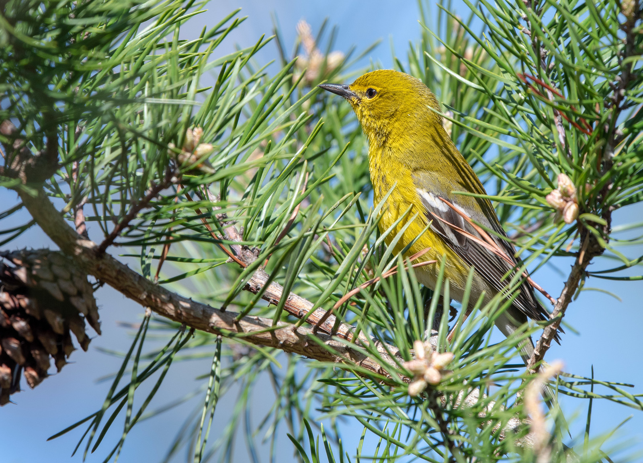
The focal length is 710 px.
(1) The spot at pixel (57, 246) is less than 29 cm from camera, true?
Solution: yep
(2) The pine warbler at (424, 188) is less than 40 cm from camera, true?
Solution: yep
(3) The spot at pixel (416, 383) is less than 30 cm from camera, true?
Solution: yep
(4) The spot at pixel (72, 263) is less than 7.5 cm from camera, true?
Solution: nope
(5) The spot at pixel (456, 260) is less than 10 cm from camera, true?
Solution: nope
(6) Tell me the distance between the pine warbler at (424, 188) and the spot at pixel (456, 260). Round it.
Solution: 3 cm
